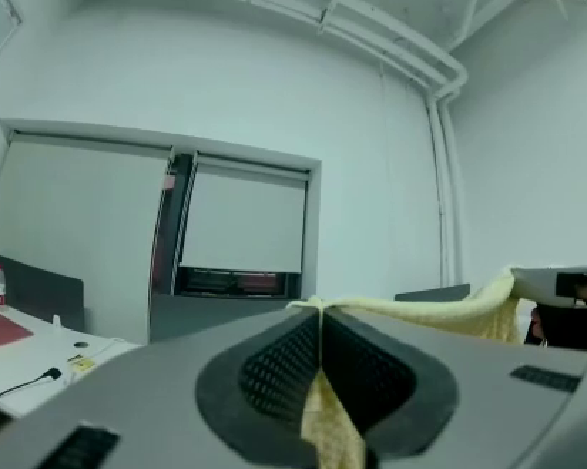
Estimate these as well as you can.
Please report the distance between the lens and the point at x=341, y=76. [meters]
1.277 m
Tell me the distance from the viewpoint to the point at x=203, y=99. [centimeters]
101.2 cm
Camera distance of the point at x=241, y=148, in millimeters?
1103 mm
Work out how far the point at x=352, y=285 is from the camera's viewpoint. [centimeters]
118.0 cm
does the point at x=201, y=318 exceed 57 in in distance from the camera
no
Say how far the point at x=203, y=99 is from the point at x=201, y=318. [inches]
43.6 in
